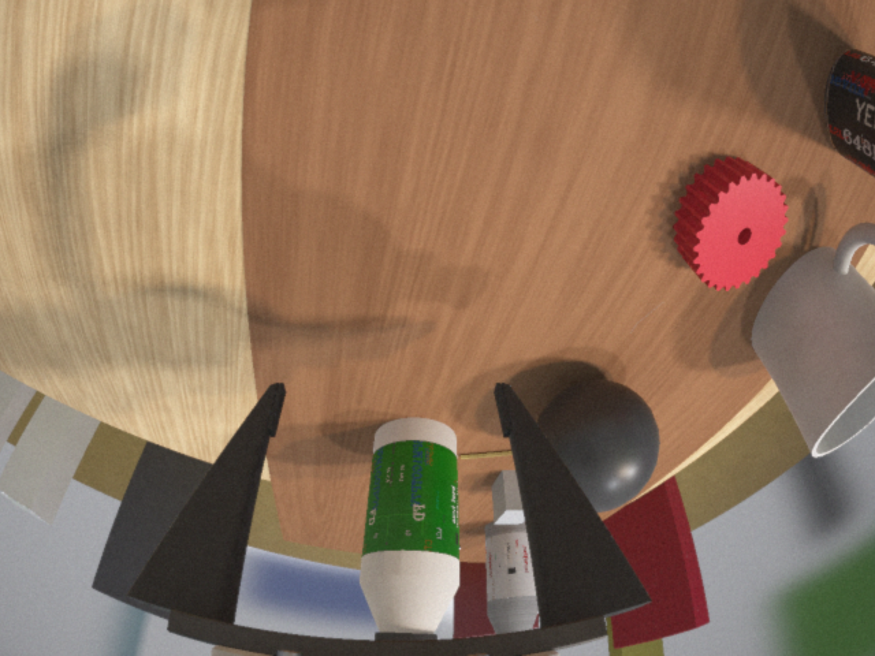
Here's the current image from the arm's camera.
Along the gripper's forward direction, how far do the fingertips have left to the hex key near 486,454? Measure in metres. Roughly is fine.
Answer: 0.04m in the pointing direction.
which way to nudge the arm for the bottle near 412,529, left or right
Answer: The bottle near 412,529? right.
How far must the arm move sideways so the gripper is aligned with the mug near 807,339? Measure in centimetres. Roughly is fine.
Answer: For the mug near 807,339: 20cm to the right.
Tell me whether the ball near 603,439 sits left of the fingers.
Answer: No.
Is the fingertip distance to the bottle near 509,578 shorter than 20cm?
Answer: No.
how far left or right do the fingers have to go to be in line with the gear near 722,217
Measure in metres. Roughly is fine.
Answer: Just about 0.12m to the right.
